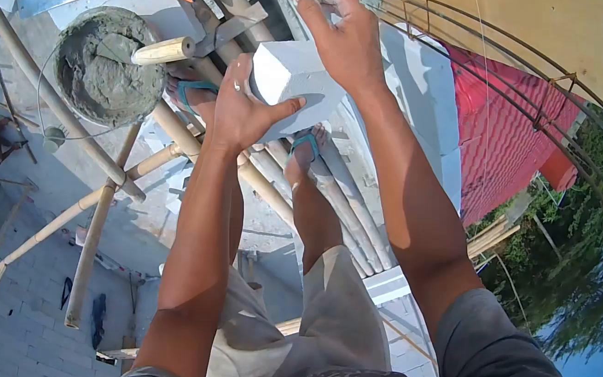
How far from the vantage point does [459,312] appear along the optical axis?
0.744 ft

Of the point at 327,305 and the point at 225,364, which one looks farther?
the point at 327,305

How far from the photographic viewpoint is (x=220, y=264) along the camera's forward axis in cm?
35.4

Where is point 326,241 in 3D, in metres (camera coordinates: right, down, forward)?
(0.060, 0.124, 0.659)

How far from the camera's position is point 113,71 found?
0.427 meters

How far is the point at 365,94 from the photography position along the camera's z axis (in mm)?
282

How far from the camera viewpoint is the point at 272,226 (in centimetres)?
370.8

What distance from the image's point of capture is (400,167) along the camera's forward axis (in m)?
0.302

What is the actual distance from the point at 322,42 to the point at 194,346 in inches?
14.39

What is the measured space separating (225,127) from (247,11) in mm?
386

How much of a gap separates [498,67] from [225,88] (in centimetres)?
167.8

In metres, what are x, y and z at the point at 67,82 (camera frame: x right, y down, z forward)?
(-0.452, -0.200, 0.384)

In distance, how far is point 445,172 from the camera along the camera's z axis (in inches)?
30.51

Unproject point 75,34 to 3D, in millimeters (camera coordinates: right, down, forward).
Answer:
(-406, -275, 335)

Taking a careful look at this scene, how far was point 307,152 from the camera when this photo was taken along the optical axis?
0.934 meters

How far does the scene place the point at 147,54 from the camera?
355 mm

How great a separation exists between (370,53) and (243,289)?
383 mm

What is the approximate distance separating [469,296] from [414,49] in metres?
0.511

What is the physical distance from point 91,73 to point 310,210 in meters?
0.608
